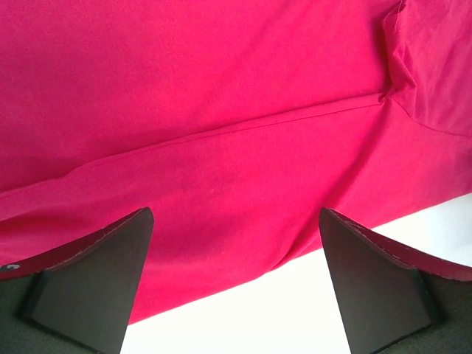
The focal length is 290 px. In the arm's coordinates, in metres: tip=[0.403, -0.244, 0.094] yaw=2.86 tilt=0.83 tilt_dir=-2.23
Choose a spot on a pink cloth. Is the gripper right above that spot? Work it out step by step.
Pink cloth: pixel (233, 117)
Going straight down, the gripper lands at: (202, 193)
Offset right in the picture: about 0.026 m
Offset up in the picture: about 0.055 m
Picture right, in the arm's axes = (cos(yaw), sin(yaw)) = (cos(2.86), sin(2.86)) = (-0.961, 0.278)
Picture up, in the arm's axes = (-sin(yaw), cos(yaw)) = (-0.278, -0.961)
Move = offset right * picture right + offset up * picture up = 0.026 * (-0.961, 0.278) + 0.055 * (-0.278, -0.961) = (-0.040, -0.046) m
New position = tip + move = (0.403, -0.244) + (-0.040, -0.046) = (0.363, -0.290) m
Length of the move = sqrt((-0.040)^2 + (-0.046)^2) = 0.061 m
Lined up (within 0.02 m)? 0.061 >= 0.02, so no
